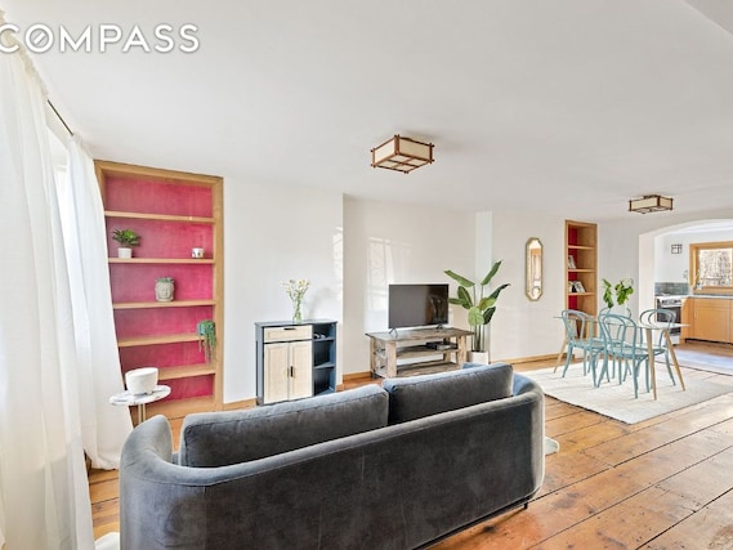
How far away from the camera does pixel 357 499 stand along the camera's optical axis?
1619 mm

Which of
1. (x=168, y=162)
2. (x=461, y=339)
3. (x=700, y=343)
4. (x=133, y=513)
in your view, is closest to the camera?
(x=133, y=513)

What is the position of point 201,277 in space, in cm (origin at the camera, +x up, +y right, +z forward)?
(-3, -167, 404)

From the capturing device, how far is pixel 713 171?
11.1 ft

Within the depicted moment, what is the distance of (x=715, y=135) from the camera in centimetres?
251

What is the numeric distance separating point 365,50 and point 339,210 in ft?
9.69

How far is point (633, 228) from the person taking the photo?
20.9 ft

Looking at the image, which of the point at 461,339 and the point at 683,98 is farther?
the point at 461,339

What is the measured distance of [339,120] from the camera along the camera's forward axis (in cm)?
239

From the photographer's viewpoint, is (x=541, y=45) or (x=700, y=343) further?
(x=700, y=343)

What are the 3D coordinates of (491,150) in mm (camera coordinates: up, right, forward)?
(948, 953, 2913)

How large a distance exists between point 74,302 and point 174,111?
133 centimetres

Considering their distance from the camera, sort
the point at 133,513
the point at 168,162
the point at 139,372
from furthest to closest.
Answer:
1. the point at 168,162
2. the point at 139,372
3. the point at 133,513

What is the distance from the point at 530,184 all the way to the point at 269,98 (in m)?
2.94

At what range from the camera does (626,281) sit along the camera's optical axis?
21.0 ft

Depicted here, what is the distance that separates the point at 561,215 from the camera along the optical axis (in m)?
6.19

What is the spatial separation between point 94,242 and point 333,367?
8.22ft

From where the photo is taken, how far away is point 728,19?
3.94 ft

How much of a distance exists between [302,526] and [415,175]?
306 cm

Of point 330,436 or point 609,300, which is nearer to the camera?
point 330,436

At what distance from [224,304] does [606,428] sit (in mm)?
3774

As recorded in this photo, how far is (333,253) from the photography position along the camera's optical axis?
456 centimetres

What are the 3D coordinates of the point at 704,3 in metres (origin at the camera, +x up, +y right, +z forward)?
(0.82, 1.02, 1.14)
